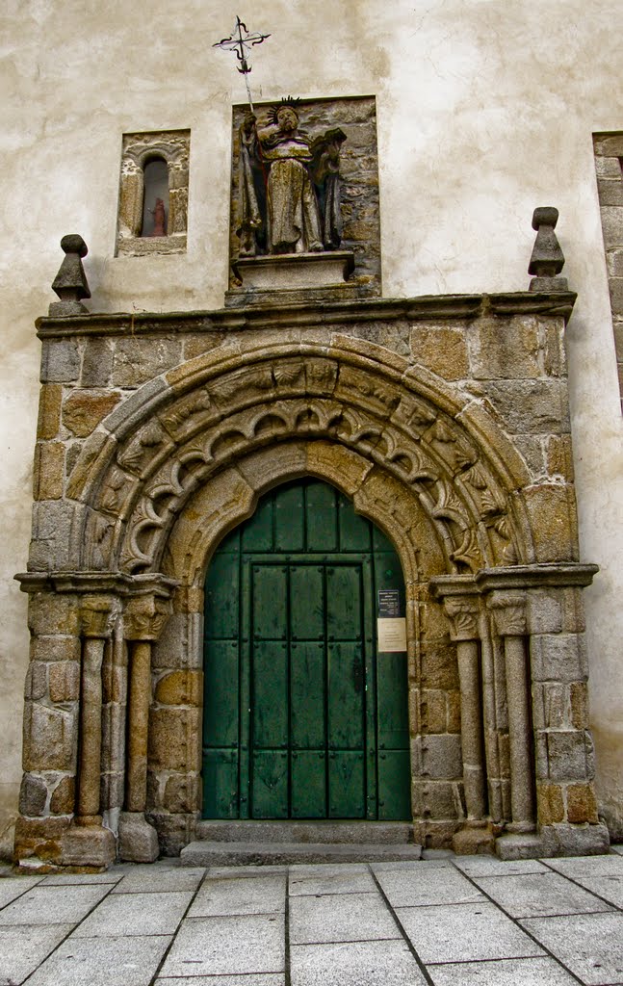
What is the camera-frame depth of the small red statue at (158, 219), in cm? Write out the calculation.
Edges: (159, 198), (158, 237)
Actual size across the view ≈ 25.9 cm
Apparent size = sqrt((159 - 158)^2 + (237 - 198)^2) = 39 px
Focal length ≈ 840 px
Depth = focal length * actual size / apparent size = 840 * 25.9 / 39 = 557.8 cm
